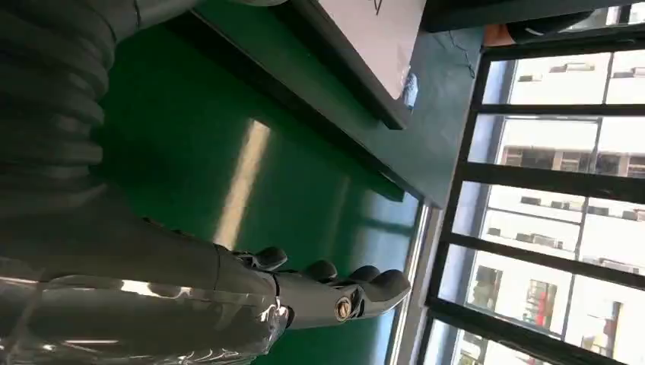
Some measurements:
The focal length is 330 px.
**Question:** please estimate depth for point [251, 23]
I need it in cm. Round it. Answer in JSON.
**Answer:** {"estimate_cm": 28}

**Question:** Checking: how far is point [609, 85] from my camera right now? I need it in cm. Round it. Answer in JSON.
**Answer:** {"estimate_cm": 237}

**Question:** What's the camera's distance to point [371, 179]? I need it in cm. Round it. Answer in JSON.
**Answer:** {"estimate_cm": 60}

